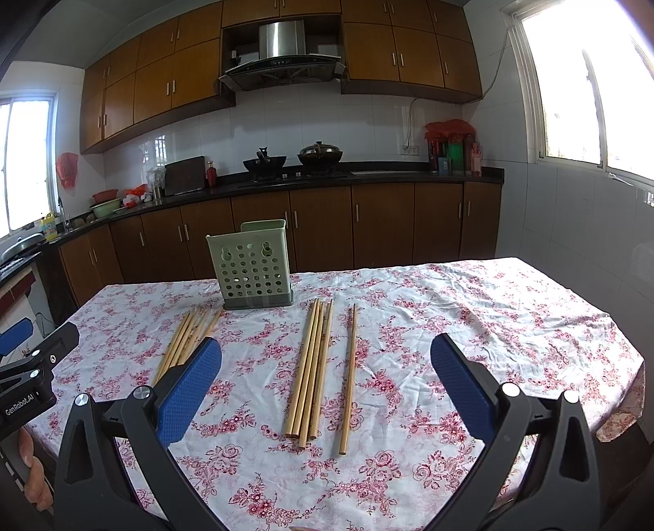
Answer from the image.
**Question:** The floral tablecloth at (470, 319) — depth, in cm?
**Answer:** Around 34.7 cm.

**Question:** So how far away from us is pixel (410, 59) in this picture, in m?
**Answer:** 1.302 m.

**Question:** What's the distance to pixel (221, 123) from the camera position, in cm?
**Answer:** Roughly 175.3 cm from the viewpoint.

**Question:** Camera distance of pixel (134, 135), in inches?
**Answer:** The depth is 63.5 in.

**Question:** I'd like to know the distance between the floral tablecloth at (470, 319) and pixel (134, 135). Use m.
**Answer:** Around 2.724 m.

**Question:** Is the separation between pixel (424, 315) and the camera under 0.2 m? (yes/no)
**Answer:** no

